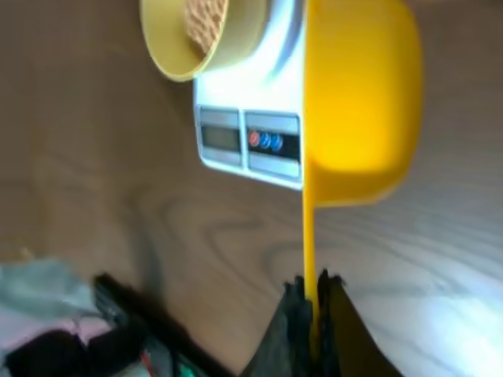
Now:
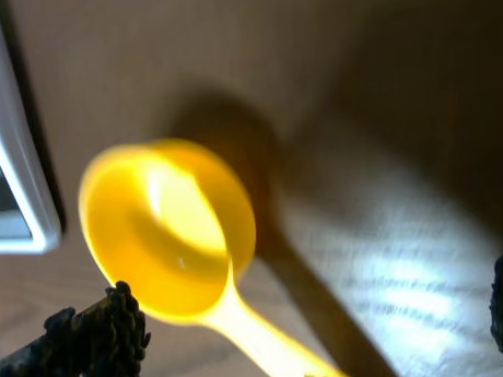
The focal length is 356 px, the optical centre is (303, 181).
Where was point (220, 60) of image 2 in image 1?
[498, 113]
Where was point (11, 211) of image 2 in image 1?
[291, 159]
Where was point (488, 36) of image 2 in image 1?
out of view
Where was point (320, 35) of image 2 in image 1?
out of view
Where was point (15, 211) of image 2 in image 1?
[295, 160]
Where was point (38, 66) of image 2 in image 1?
hidden
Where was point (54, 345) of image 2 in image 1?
on the gripper
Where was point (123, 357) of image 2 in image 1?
on the gripper
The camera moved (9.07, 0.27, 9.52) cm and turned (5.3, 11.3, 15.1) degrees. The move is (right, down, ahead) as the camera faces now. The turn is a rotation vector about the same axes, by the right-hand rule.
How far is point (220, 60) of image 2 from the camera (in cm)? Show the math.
Match in image 1: (498, 113)
Lens distortion: small
Without the rotation = (498, 113) rotated by (-5.3, -11.3, -15.1) degrees = (395, 115)
Disparity in x = 395 − 220 = 175 px
Pixels from centre = 395 − 303 = 92 px
Depth = (focal length × move right − pixels from centre × move ahead) ÷ disparity = (356 × 9.07 − 92 × 9.52) ÷ 175 = (3228.92 − 875.84) ÷ 175 = 2353.08 ÷ 175 = 13.4 cm
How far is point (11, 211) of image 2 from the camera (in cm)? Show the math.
Match in image 1: (291, 159)
Lens distortion: small
Without the rotation = (291, 159) rotated by (-5.3, -11.3, -15.1) degrees = (219, 205)
Disparity in x = 219 − 11 = 208 px
Pixels from centre = 219 − 303 = -84 px
Depth = (focal length × move right − pixels from centre × move ahead) ÷ disparity = (356 × 9.07 − (-84) × 9.52) ÷ 208 = (3228.92 − (-799.68)) ÷ 208 = 4028.6 ÷ 208 = 19.4 cm
